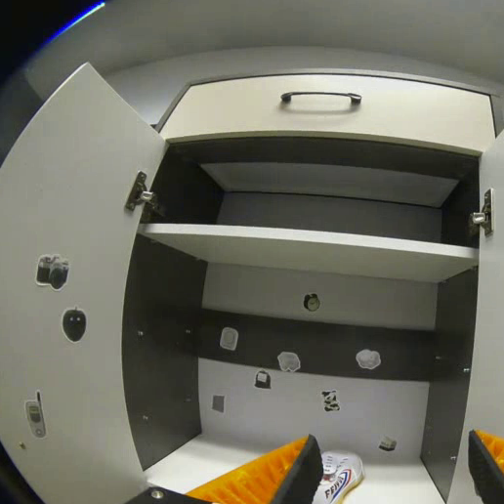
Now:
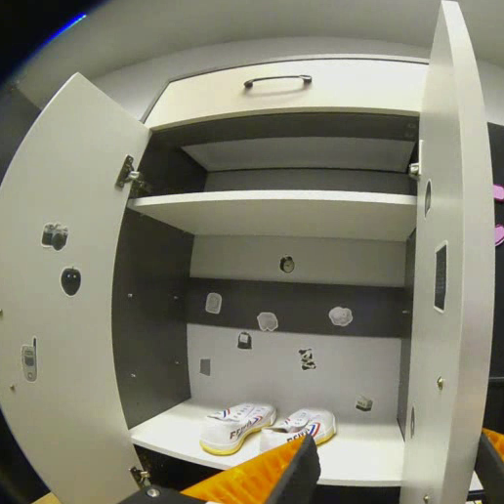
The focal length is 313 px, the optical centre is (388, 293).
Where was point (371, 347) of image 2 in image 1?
[399, 390]
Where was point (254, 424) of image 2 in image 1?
hidden
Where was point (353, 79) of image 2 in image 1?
[404, 102]
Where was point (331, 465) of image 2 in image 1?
out of view
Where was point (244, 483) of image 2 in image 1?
on the gripper
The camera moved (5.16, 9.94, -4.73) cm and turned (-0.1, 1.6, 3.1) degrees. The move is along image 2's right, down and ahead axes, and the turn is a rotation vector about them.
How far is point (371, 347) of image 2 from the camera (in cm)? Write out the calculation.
Match in image 1: (399, 390)
Lens distortion: too large to triangulate
Estimated depth ≈ 67.3 cm
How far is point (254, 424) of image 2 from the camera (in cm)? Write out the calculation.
Match in image 1: hidden, so can't triangulate
Estimated depth ≈ 50.2 cm
